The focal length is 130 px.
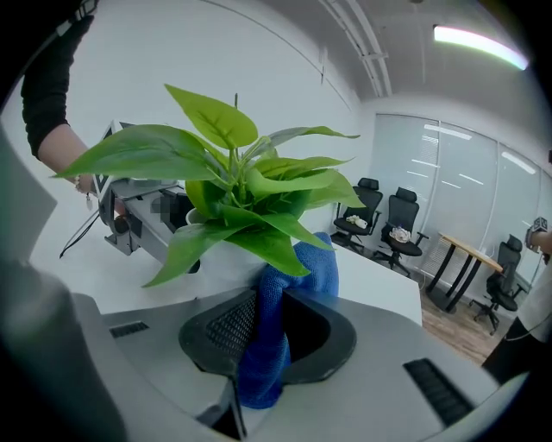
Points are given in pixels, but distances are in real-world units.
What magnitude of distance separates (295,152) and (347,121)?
124.9 centimetres

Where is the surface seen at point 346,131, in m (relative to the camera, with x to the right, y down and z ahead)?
(1.002, -1.282, 1.491)

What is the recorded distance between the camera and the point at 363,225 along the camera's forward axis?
159.9 cm

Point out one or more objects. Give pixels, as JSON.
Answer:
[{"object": "potted plant", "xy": [249, 186]}, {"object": "bunched blue cloth", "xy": [314, 260]}]

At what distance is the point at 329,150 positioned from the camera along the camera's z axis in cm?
135.0

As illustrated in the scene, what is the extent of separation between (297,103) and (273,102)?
0.905 feet

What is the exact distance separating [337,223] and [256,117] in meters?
1.605

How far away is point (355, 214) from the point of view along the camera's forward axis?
74.00 inches

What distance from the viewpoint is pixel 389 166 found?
1572mm

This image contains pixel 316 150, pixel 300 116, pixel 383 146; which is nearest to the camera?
pixel 300 116

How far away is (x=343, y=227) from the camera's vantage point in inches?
65.42

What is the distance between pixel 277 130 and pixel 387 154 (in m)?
1.930

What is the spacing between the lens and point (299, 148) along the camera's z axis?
1.057 meters

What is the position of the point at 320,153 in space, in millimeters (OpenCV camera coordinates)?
(485, -743, 1263)

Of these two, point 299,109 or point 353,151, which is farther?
point 353,151

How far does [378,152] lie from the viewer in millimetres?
1646

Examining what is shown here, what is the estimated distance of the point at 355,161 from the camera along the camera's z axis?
1.941 metres

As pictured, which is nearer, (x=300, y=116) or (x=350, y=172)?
(x=300, y=116)
